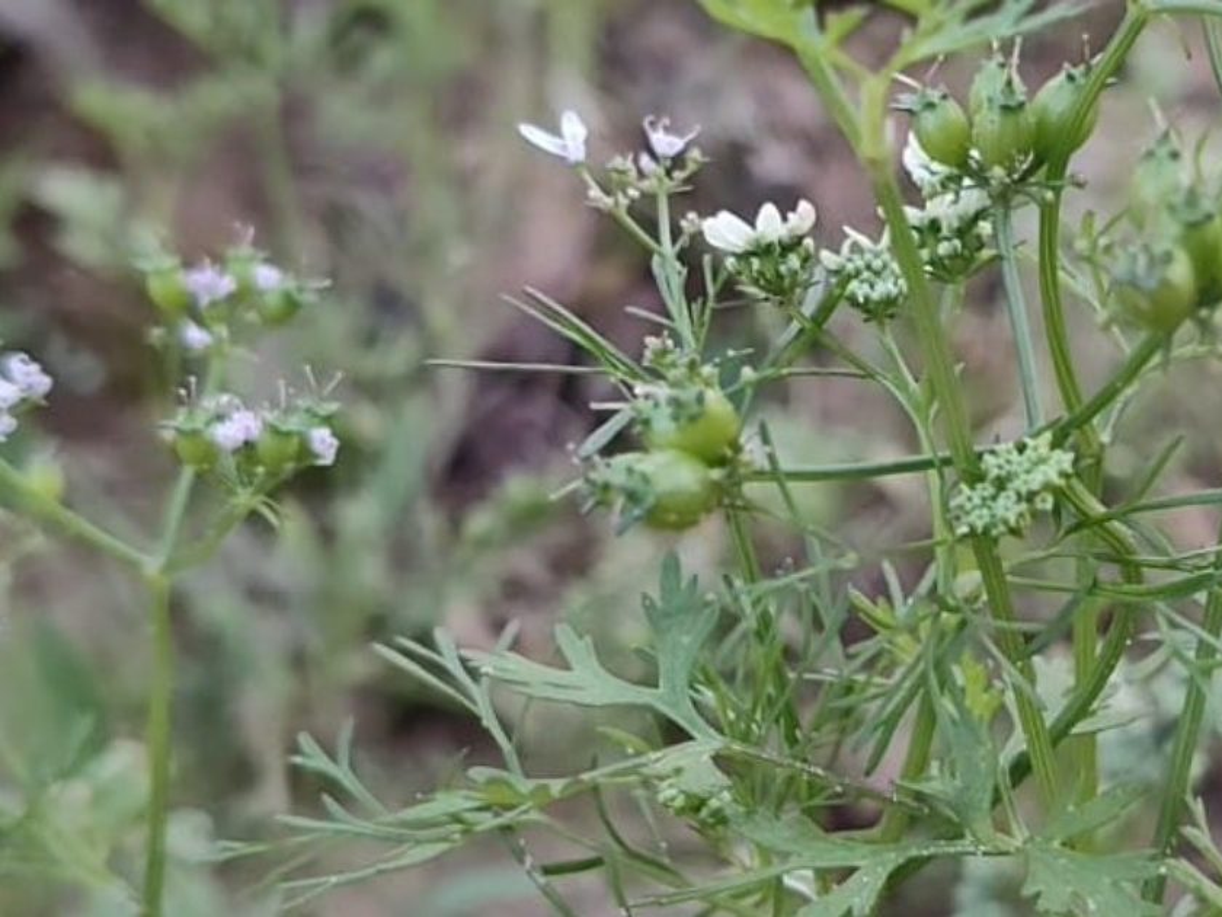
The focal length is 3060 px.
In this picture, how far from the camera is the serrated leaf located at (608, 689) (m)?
0.177 meters

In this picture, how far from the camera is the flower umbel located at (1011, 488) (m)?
0.166 meters

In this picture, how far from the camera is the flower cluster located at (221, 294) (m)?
0.212 meters

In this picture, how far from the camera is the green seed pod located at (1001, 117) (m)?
0.170 meters

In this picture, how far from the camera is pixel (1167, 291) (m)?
0.154 meters

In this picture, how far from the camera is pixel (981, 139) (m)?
0.171 meters

